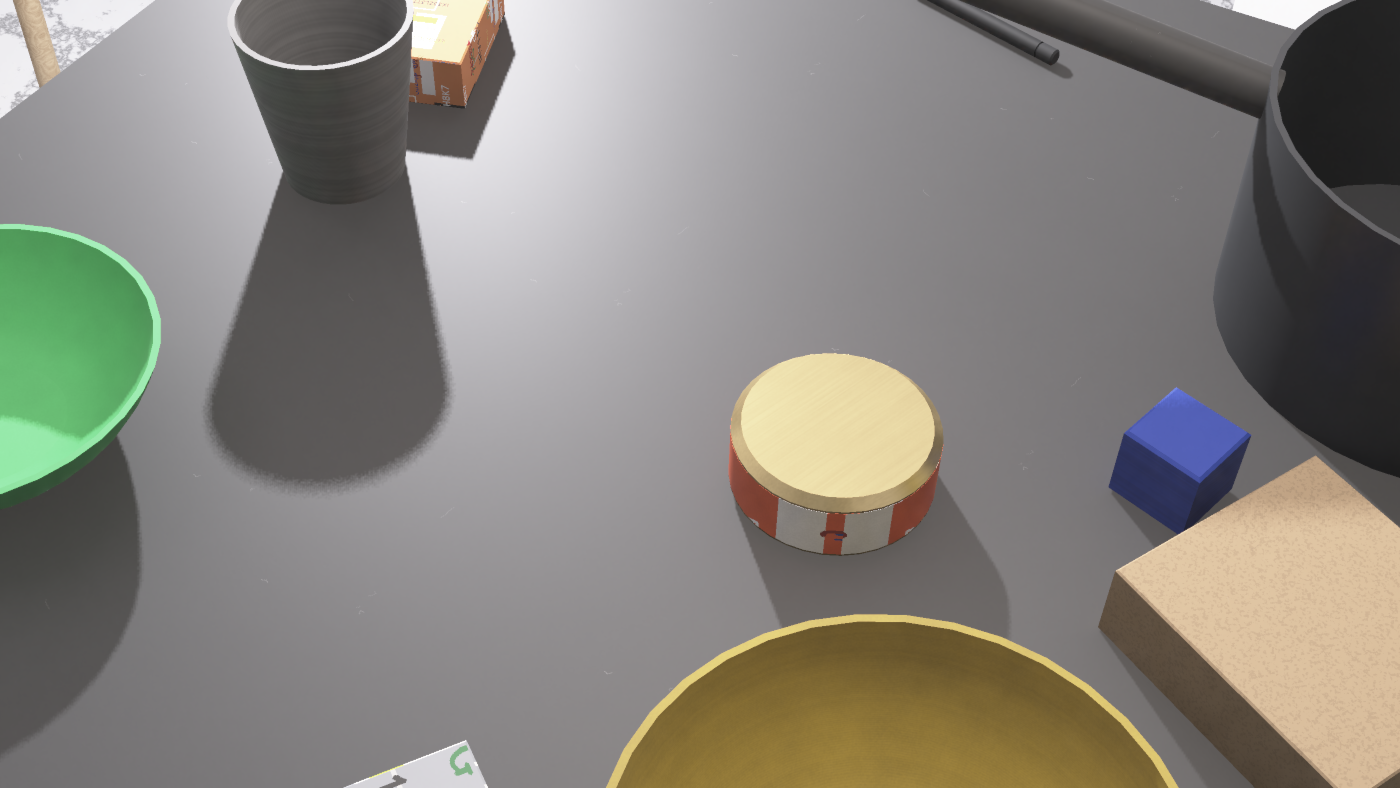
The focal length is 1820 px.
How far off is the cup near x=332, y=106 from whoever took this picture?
About 80.4 cm
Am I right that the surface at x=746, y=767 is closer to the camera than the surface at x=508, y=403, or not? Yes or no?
Yes
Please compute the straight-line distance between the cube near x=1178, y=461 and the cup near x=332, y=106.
About 39.3 cm
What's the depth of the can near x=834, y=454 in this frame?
About 71.1 cm
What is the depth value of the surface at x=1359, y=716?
About 63.1 cm
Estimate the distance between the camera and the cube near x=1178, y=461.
About 71.1 cm
